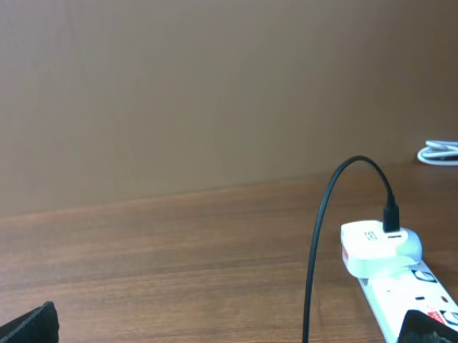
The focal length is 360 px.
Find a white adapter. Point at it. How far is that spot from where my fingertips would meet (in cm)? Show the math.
Where the fingertips would meet: pixel (228, 325), depth ≈ 9.5 cm
White adapter: pixel (382, 256), depth ≈ 32.2 cm
Forward = object depth - fingertip depth = 32.2 - 9.5 = 22.7 cm
Right of the fingertips ≈ 13.9 cm
Down from the fingertips ≈ 2.0 cm
Straight-line distance = √(forward² + right² + down²) = √(22.7² + 13.9² + 2.0²) = 26.7 cm
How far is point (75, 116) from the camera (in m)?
0.58
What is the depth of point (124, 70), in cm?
54.8
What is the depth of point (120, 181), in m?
0.63
